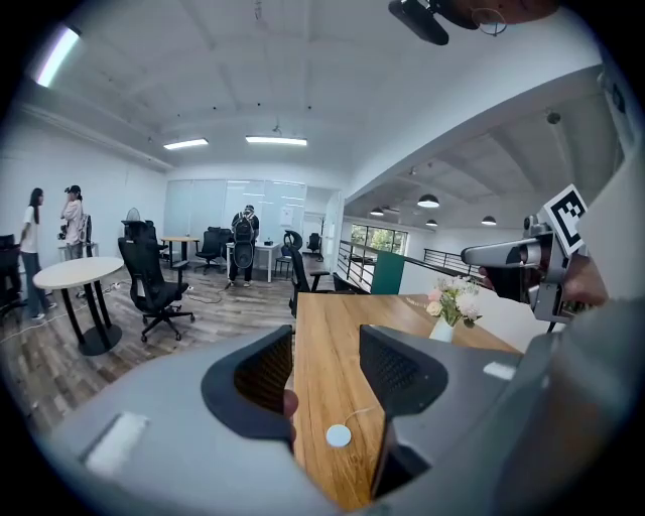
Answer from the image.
pixel (x=297, y=223) depth estimate	13 ft
greater camera distance (pixel (x=299, y=375), pixel (x=369, y=148))	pixel (x=369, y=148)
more remote of pixel (x=448, y=194) and pixel (x=426, y=323)	pixel (x=448, y=194)
pixel (x=223, y=264) z distance from camera	11 ft
